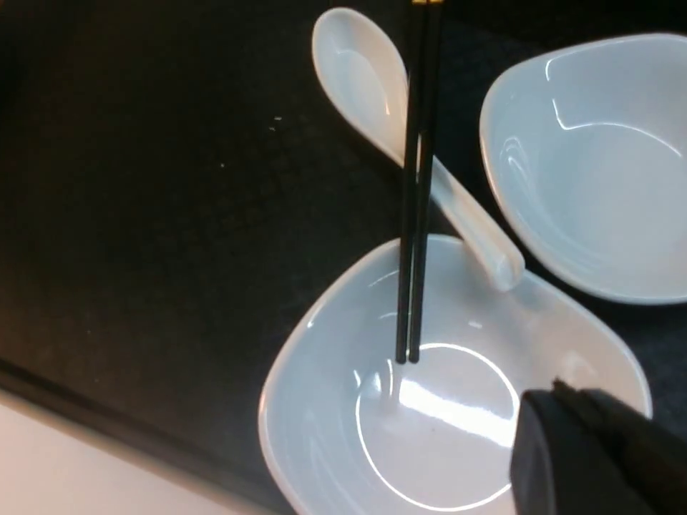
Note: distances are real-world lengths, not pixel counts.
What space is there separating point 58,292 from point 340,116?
15.7cm

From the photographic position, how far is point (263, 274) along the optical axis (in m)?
0.290

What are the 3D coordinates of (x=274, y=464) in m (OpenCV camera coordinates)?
(-0.024, 0.073, 0.227)

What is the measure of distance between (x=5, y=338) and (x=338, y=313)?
0.145 metres

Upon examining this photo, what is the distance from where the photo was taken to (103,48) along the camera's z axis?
34.6 centimetres

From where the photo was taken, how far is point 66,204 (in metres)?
0.306

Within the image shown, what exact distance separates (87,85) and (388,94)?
0.511 feet

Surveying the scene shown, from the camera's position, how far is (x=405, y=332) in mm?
261

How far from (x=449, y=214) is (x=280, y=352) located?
9.2cm

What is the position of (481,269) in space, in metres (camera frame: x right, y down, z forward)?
(0.055, 0.005, 0.261)

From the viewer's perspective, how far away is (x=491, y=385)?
259 millimetres

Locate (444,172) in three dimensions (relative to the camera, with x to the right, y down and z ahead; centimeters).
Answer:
(4.2, -3.6, 27.2)

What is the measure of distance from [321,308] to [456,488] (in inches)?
3.38

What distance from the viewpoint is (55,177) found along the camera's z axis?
0.313 meters

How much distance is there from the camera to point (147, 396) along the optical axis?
26.7 cm

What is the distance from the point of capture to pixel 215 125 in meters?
0.325

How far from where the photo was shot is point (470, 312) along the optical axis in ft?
0.873

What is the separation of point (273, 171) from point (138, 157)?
0.067m
